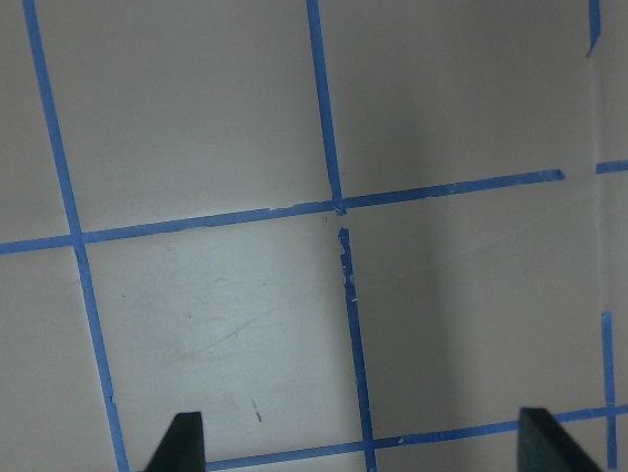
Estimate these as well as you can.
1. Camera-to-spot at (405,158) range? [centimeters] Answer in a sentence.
That's 46.1 centimetres.
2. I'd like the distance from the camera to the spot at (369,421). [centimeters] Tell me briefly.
Roughly 50.1 centimetres from the viewpoint.
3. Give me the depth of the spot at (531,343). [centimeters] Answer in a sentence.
The spot at (531,343) sits about 49.0 centimetres away.
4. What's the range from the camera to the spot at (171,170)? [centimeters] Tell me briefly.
46.0 centimetres or so.
